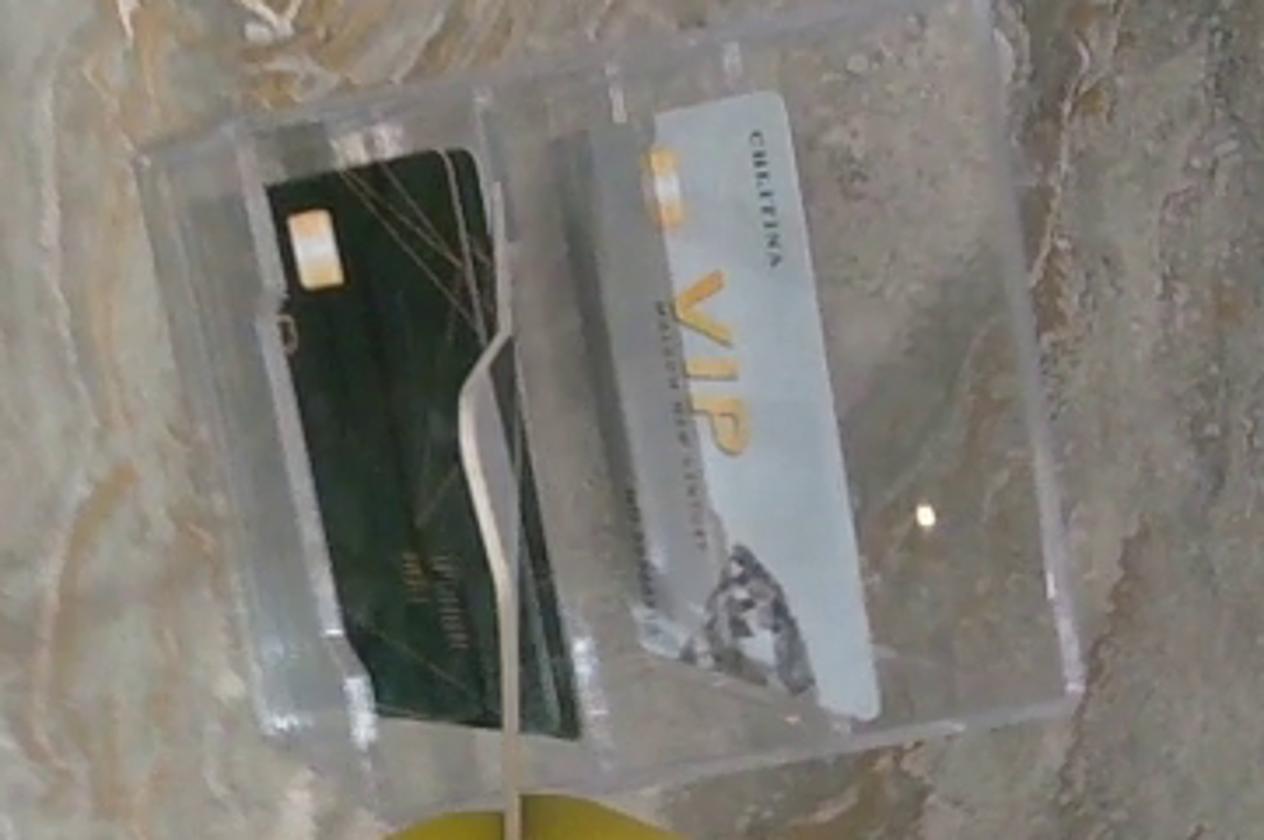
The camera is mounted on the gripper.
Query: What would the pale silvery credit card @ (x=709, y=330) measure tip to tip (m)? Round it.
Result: 0.08m end to end.
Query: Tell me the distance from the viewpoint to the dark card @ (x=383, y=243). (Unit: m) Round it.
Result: Depth: 0.19m.
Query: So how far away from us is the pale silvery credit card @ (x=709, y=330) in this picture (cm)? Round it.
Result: Looks like 19cm.
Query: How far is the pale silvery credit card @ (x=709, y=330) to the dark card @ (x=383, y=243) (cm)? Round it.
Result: I get 5cm.
